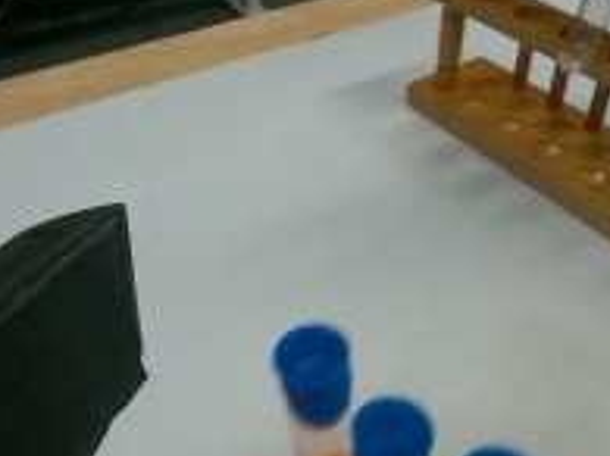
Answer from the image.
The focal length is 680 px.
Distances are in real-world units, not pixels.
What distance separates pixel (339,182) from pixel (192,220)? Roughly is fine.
8 centimeters
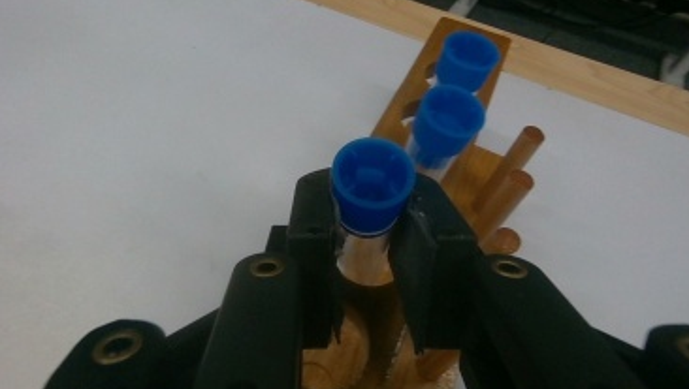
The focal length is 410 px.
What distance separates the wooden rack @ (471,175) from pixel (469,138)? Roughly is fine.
15 centimeters
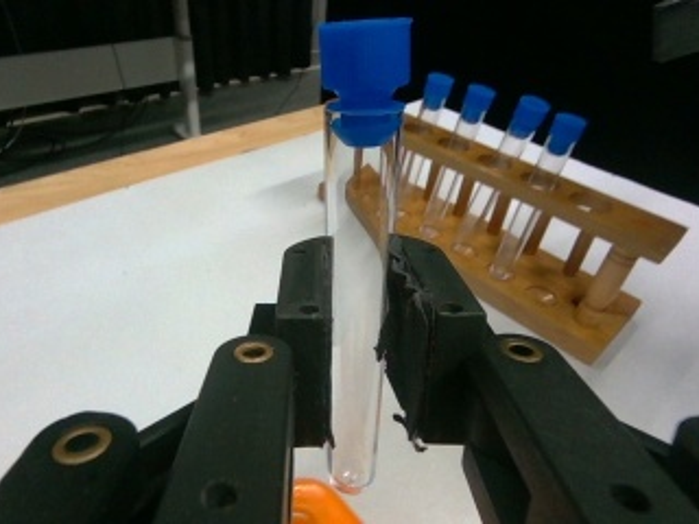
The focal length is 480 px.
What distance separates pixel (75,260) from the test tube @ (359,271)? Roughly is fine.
30 centimeters
